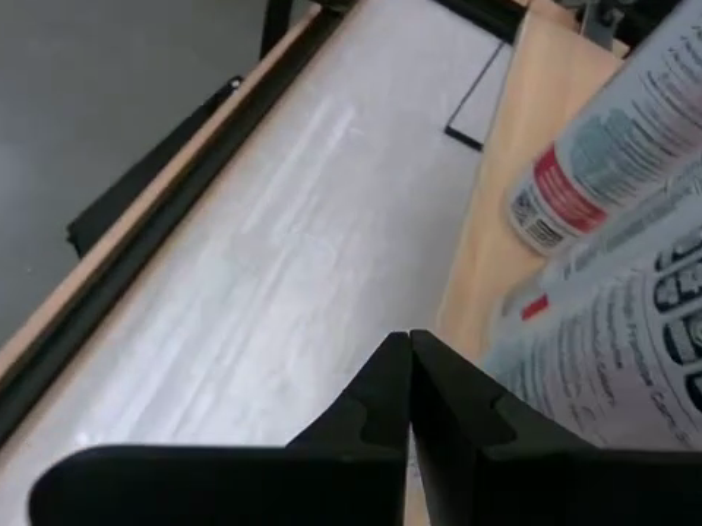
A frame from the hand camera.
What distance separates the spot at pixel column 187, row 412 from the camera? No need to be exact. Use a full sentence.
In camera coordinates, the spot at pixel column 187, row 412 has a depth of 302 millimetres.
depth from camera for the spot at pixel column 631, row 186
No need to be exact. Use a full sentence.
The camera sees the spot at pixel column 631, row 186 at a depth of 197 millimetres.
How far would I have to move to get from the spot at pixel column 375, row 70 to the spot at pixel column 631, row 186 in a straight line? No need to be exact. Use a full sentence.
The spot at pixel column 375, row 70 and the spot at pixel column 631, row 186 are 373 millimetres apart.
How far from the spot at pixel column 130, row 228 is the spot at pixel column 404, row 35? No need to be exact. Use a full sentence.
The estimated distance from the spot at pixel column 130, row 228 to the spot at pixel column 404, row 35 is 395 millimetres.
